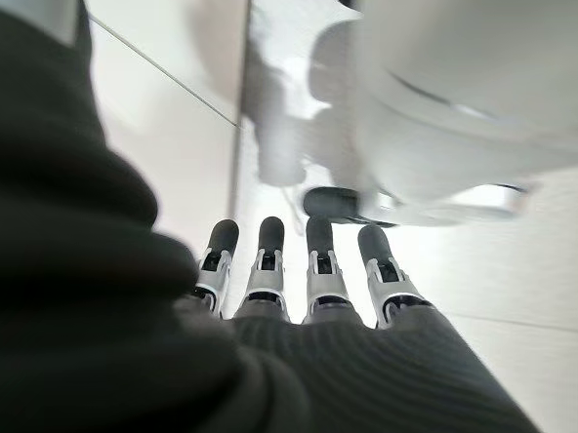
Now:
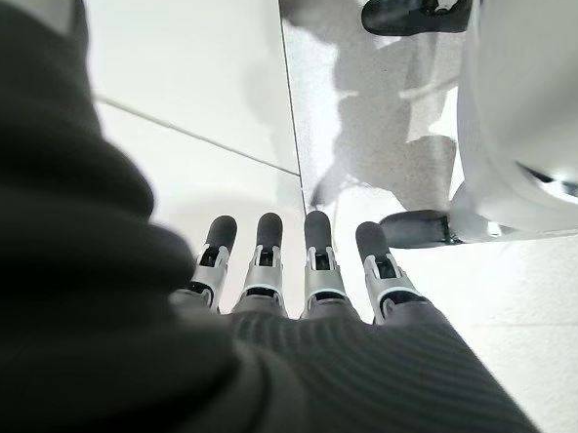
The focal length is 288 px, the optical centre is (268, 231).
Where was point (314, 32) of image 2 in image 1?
out of view
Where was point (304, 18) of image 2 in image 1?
out of view
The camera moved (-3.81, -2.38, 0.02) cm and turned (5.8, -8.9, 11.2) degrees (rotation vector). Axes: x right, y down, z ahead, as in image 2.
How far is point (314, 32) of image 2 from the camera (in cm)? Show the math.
Same point in image 1: out of view, so can't triangulate
Depth by eye ≈ 53.5 cm
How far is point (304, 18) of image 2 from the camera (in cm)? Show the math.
Same point in image 1: out of view, so can't triangulate
Depth by eye ≈ 53.9 cm
